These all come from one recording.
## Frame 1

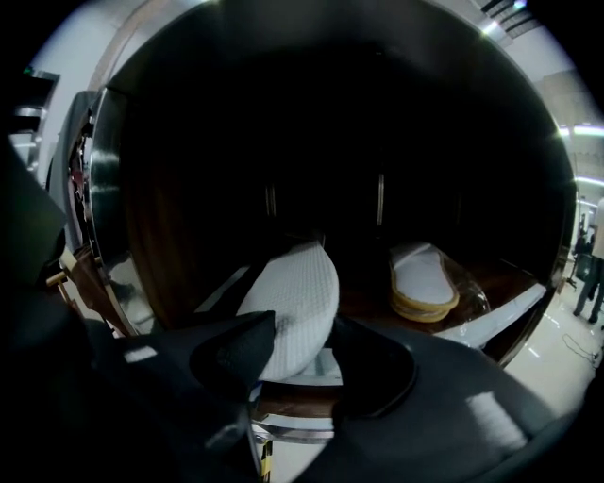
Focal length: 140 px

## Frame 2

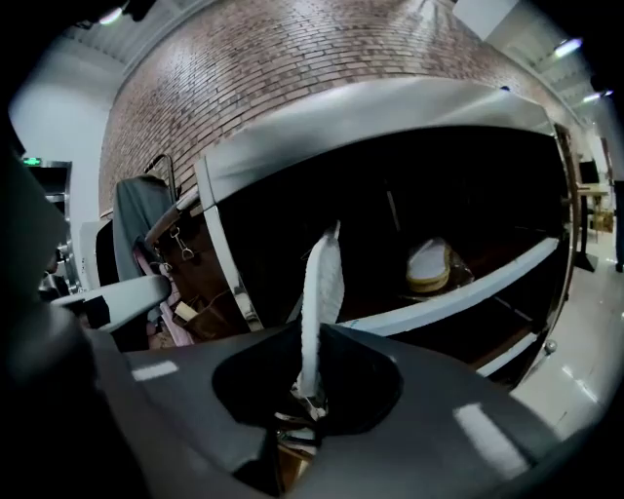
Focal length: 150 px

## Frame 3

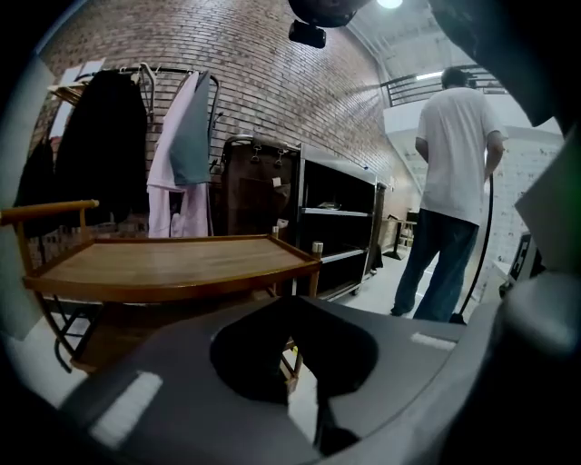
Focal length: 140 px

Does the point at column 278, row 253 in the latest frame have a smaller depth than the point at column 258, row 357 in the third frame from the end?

no

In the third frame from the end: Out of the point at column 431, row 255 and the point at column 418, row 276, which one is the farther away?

the point at column 431, row 255

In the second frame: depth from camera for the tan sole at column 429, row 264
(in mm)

about 221 mm

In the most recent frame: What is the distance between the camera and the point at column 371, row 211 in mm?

about 1009 mm

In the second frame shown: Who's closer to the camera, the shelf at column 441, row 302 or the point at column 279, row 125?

the point at column 279, row 125

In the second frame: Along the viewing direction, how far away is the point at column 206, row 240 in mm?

about 223 mm

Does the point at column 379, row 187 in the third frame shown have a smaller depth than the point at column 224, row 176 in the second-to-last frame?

no

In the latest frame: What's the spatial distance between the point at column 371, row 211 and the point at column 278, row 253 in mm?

about 976 mm

